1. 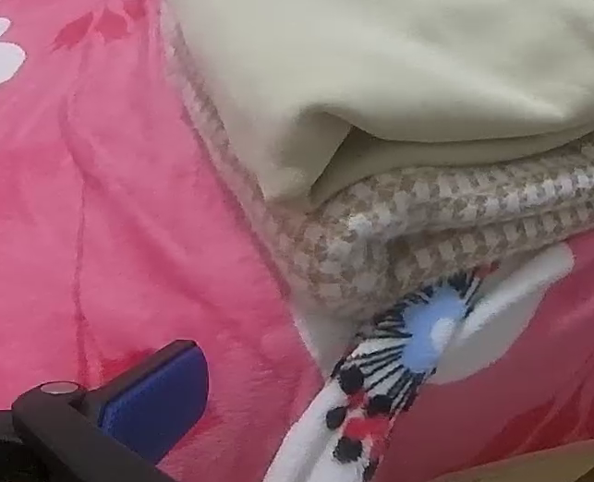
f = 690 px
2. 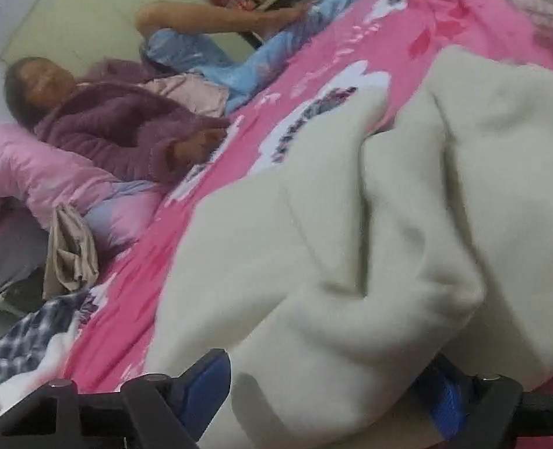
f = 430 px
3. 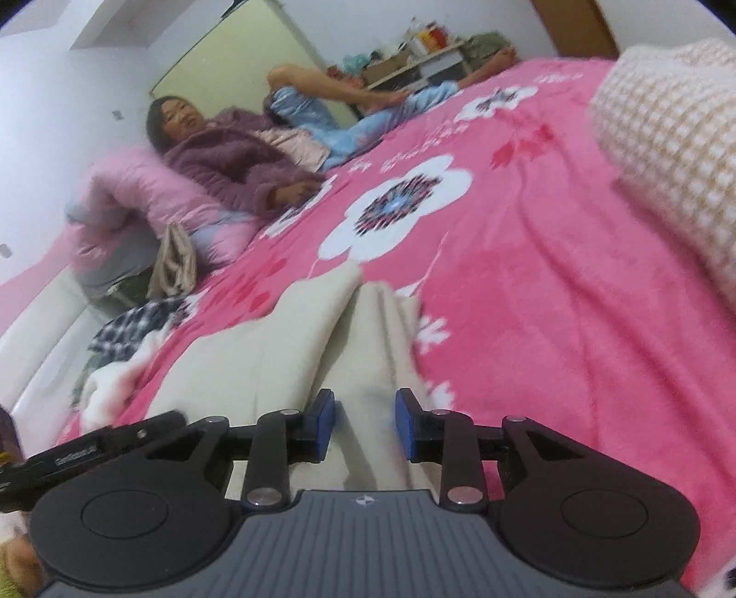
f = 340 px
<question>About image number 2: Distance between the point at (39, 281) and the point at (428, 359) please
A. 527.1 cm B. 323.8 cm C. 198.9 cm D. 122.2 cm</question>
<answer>D.</answer>
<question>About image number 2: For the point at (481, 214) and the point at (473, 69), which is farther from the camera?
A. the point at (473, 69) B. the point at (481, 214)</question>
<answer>A.</answer>
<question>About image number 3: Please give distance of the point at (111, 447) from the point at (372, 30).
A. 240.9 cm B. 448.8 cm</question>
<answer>A.</answer>
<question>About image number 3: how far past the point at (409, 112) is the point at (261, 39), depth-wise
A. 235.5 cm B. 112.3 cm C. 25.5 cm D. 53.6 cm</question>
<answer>D.</answer>
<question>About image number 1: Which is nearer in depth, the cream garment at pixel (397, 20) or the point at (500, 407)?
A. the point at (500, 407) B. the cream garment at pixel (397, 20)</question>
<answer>B.</answer>
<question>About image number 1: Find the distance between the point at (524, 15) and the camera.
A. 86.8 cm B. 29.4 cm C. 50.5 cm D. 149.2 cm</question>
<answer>B.</answer>
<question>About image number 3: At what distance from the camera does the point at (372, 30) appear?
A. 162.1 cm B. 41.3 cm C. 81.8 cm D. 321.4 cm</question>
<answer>A.</answer>
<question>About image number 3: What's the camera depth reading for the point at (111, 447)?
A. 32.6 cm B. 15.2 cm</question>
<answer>B.</answer>
